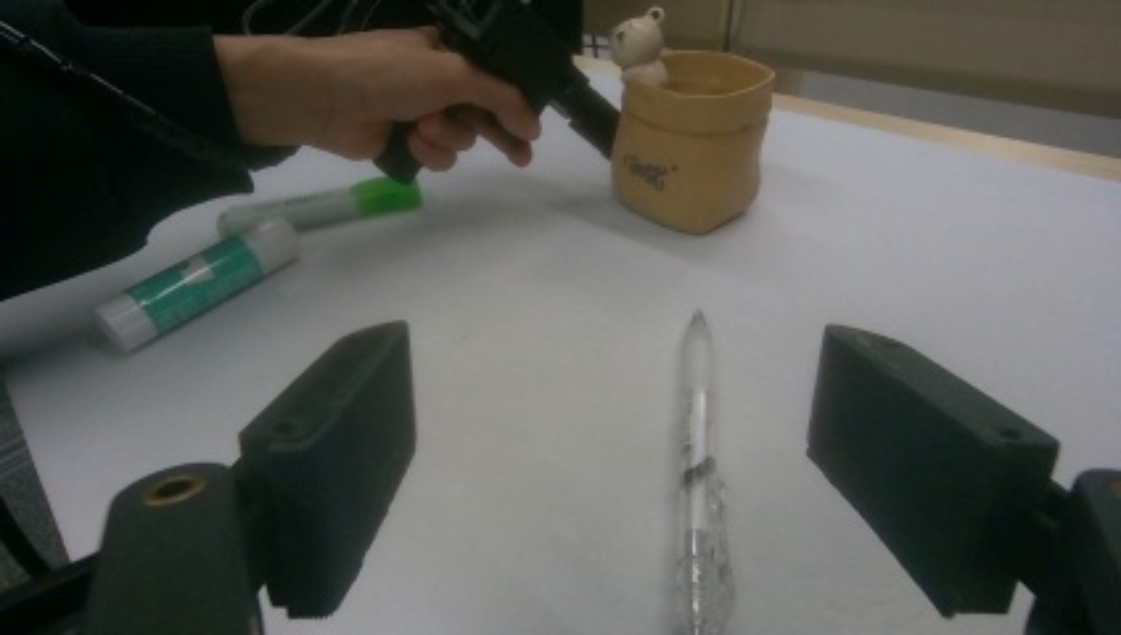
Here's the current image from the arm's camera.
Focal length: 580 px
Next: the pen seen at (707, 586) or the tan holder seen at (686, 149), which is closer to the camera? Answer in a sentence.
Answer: Checking the pen seen at (707, 586) against the tan holder seen at (686, 149), the one with less depth is the pen.
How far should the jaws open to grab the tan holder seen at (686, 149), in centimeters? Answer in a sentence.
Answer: The span of the tan holder seen at (686, 149) from edge to edge is 7.6 cm.
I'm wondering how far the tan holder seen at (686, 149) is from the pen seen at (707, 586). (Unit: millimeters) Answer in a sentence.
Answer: Between the pen seen at (707, 586) and the tan holder seen at (686, 149), the distance is 207 mm.
